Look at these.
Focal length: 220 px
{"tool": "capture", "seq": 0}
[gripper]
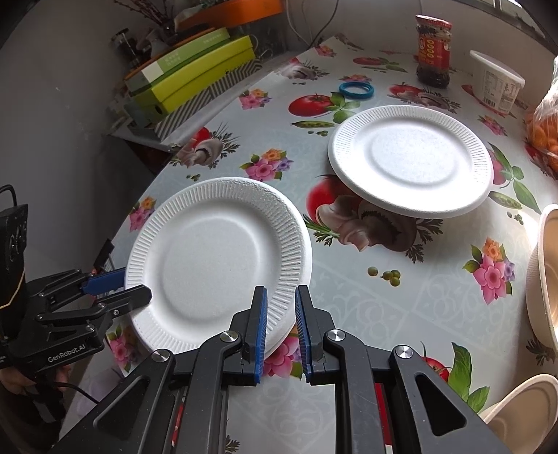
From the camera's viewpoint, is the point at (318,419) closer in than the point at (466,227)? Yep
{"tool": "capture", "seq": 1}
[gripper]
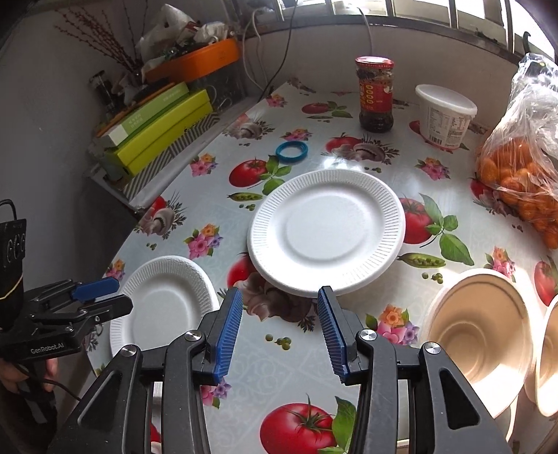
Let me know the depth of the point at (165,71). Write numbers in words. Forty-four centimetres
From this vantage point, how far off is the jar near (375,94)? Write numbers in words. Twenty-nine centimetres
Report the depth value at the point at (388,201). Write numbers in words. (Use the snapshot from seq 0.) Sixteen centimetres
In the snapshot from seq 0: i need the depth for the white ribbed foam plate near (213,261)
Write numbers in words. Seventeen centimetres
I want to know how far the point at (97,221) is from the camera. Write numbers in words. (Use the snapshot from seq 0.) Eighty-one centimetres
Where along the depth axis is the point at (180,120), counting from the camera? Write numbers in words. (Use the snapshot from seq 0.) Thirty-nine centimetres
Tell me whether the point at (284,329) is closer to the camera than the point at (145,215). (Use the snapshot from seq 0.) Yep
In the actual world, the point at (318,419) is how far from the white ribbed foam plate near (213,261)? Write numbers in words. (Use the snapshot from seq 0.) Fourteen centimetres
